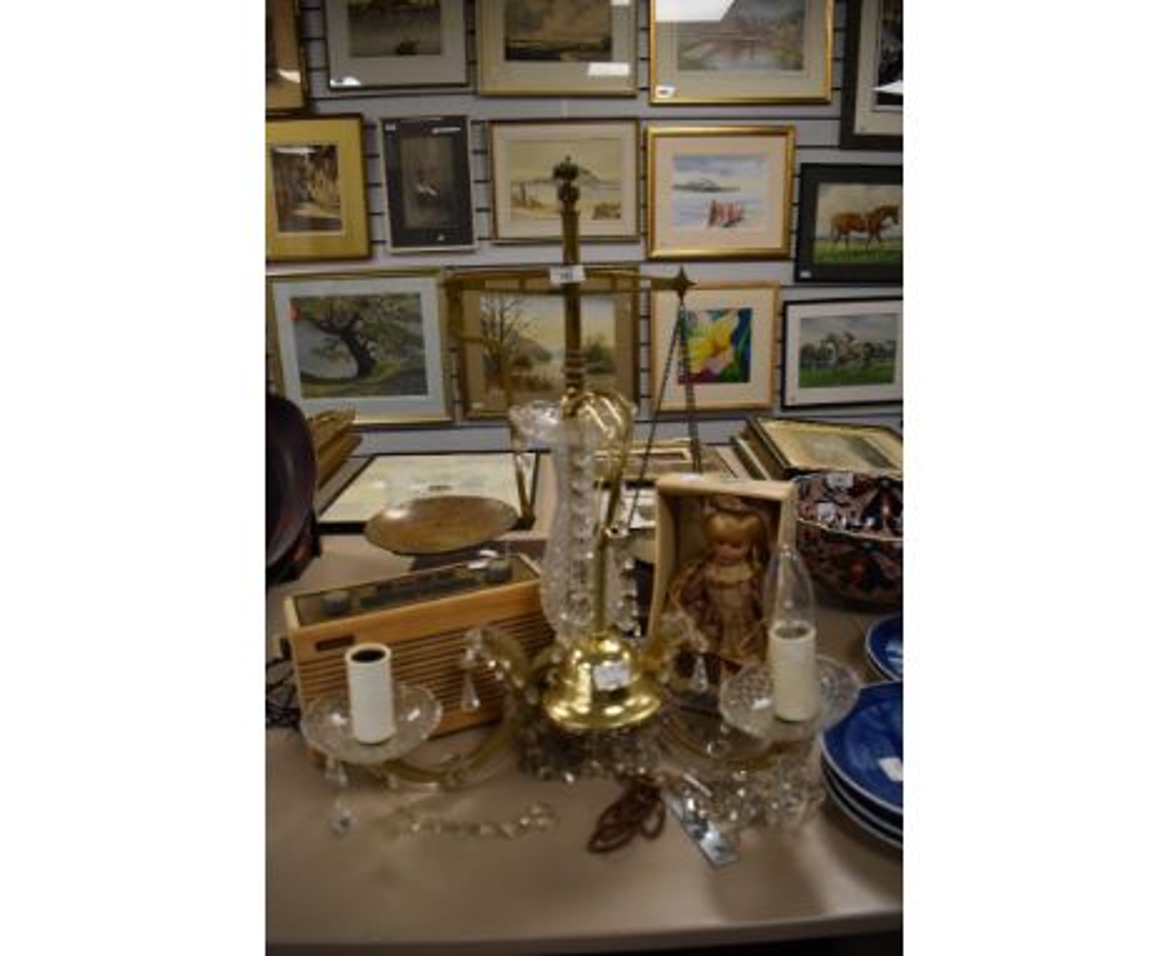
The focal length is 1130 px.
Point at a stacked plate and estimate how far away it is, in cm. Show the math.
Pixel: (869, 762)
Endpoints: (869, 686), (871, 834)
Size in the image = √((871 − 869)² + (834 − 686)²) = 148 px
True size ≈ 13.4 cm
Distance = focal length × true size ÷ size in the image = 1130 × 13.4 ÷ 148 = 102.3 cm
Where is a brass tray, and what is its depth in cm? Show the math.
Pixel: (439, 524)
Endpoints: (366, 534), (519, 516)
Size in the image = √((519 − 366)² + (534 − 516)²) = 154 px
True size ≈ 21.9 cm
Distance = focal length × true size ÷ size in the image = 1130 × 21.9 ÷ 154 = 160.7 cm
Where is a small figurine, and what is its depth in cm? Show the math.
Pixel: (726, 584)
Endpoints: (724, 659), (729, 499)
Size in the image = √((729 − 724)² + (659 − 499)²) = 160 px
True size ≈ 16.2 cm
Distance = focal length × true size ÷ size in the image = 1130 × 16.2 ÷ 160 = 114.4 cm
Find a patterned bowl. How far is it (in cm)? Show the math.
Pixel: (851, 534)
Endpoints: (824, 474), (884, 606)
Size in the image = √((884 − 824)² + (606 − 474)²) = 145 px
True size ≈ 17.0 cm
Distance = focal length × true size ÷ size in the image = 1130 × 17.0 ÷ 145 = 132.5 cm
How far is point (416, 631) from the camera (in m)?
1.083
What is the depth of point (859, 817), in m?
0.972
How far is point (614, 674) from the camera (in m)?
1.082
